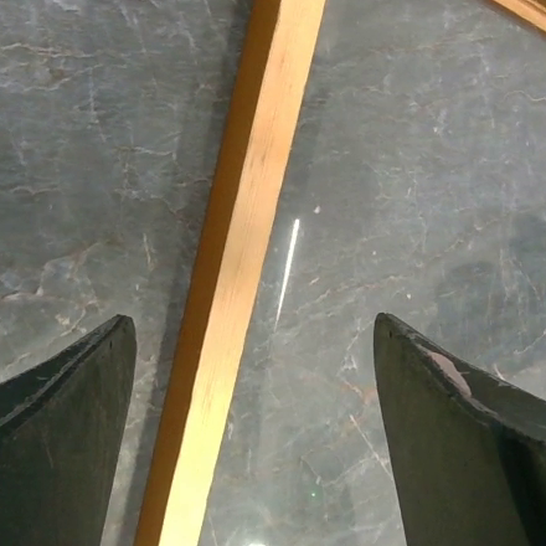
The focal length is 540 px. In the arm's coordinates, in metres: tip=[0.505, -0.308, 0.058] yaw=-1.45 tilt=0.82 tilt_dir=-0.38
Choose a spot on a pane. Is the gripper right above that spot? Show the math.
Pane: at (515, 210)
Where the gripper would land: (218, 309)
Error right in the picture: about 0.160 m
Error up in the picture: about 0.022 m
Picture right, in the arm's axes = (cos(yaw), sin(yaw)) = (cos(-1.45), sin(-1.45)) = (0.121, -0.993)
Picture up, in the arm's axes = (-sin(yaw), cos(yaw)) = (0.993, 0.121)
Move = error right * picture right + error up * picture up = 0.160 * (0.121, -0.993) + 0.022 * (0.993, 0.121) = (0.041, -0.156) m
New position = tip + move = (0.505, -0.308) + (0.041, -0.156) = (0.546, -0.464) m
Distance to move = sqrt(0.041^2 + (-0.156)^2) = 0.161 m
Lined up (within 0.02 m)? 0.161 >= 0.02, so no
